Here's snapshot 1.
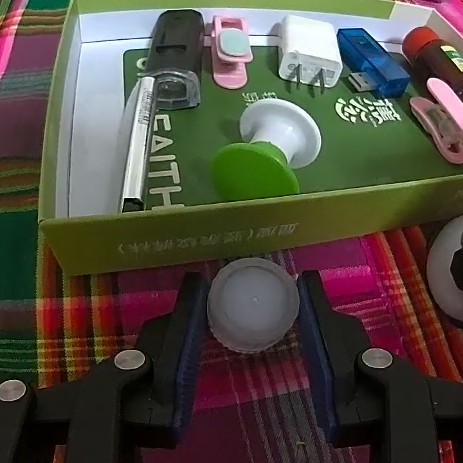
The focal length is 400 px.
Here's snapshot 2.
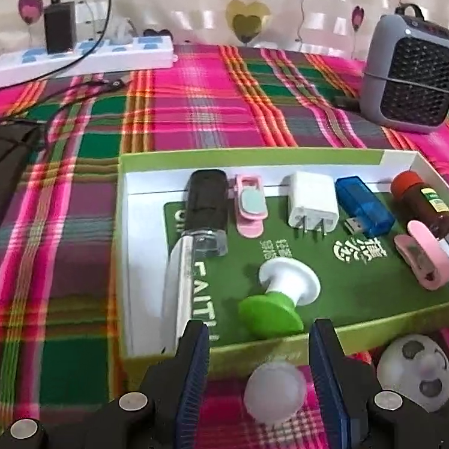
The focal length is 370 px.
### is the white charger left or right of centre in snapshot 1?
right

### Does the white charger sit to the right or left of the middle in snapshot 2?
right

